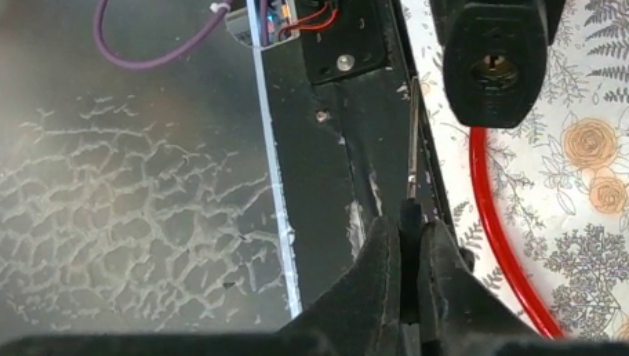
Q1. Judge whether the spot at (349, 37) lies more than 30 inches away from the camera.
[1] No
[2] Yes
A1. [1]

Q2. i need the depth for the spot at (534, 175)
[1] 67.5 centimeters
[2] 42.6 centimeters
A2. [2]

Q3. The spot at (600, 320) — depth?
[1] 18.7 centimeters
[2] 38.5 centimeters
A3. [2]

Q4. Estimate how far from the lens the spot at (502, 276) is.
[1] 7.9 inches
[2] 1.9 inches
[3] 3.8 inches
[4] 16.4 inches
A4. [4]

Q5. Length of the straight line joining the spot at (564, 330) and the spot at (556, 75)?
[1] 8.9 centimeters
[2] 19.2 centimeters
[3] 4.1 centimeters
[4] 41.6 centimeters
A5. [2]

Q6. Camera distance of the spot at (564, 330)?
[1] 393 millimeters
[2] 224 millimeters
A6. [1]

